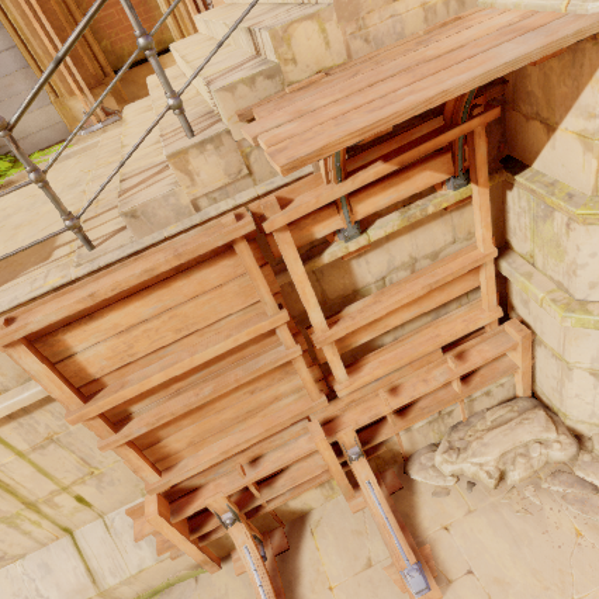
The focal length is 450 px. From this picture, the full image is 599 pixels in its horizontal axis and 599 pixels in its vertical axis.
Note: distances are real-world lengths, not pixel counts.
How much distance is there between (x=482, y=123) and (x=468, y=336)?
7.99 ft

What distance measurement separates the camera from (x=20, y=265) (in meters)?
4.14

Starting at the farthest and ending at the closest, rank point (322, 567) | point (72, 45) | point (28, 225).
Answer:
point (28, 225), point (322, 567), point (72, 45)

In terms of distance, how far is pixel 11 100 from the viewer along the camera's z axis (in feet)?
24.4

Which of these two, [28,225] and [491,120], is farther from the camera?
[28,225]

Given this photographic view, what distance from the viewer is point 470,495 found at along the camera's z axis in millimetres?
4631

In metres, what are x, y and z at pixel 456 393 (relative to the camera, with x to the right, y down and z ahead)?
(1.72, 1.02, 4.77)

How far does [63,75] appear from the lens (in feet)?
24.0

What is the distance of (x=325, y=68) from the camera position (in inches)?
125

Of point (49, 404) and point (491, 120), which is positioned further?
point (49, 404)

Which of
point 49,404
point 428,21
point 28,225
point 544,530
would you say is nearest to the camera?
point 428,21

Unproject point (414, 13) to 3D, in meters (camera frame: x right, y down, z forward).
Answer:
(0.81, -1.98, 3.16)

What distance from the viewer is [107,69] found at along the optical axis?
299 inches

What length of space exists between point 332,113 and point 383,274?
2009 millimetres

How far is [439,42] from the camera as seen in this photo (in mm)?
2834

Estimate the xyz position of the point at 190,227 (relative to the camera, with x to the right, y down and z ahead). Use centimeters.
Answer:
(-79, -53, 340)

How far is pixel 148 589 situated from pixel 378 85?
5433mm

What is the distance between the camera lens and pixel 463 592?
4001mm

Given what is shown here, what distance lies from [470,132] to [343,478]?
3.58 m

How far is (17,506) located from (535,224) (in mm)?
5371

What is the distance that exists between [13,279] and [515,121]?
4.37 meters

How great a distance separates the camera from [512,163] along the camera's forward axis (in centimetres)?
379
